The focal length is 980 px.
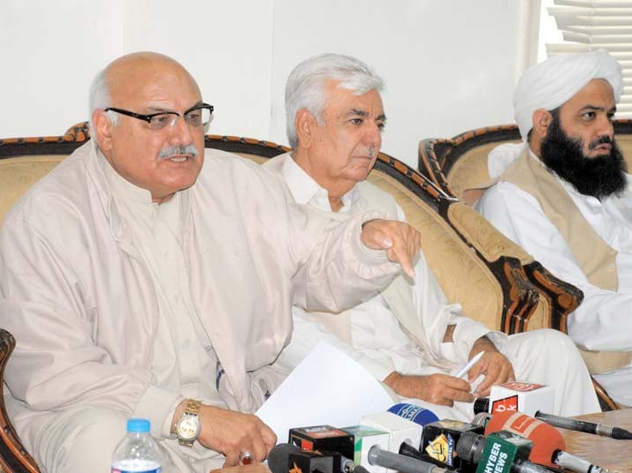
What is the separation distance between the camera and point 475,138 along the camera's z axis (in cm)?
471

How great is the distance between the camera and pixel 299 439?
1.97 m

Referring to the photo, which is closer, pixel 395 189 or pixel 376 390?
pixel 376 390

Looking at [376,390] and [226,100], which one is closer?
[376,390]

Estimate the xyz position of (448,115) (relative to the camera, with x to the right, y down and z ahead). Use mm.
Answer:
(696, -638, 5136)

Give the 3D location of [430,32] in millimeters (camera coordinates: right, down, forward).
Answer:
(583, -1038, 4964)

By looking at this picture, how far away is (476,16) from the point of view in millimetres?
5089

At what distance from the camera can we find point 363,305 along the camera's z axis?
3.53 meters

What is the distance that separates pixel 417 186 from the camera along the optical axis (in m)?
4.01

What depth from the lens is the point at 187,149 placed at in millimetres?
2868

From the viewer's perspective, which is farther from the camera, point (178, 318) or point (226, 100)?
point (226, 100)

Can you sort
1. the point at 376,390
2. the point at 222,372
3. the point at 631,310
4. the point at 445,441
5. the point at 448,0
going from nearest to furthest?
the point at 445,441, the point at 376,390, the point at 222,372, the point at 631,310, the point at 448,0

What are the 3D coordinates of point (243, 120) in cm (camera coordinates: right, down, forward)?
(-33, -52, 442)

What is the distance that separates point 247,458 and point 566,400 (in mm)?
1304

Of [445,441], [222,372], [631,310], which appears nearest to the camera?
[445,441]

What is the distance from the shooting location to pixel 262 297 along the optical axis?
307 cm

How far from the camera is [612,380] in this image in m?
4.08

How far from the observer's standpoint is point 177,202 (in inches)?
118

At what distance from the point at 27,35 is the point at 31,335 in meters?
1.81

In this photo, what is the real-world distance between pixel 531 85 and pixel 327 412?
8.40ft

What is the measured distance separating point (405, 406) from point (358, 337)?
4.14ft

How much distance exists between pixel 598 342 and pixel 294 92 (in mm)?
1566

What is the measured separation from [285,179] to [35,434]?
143 cm
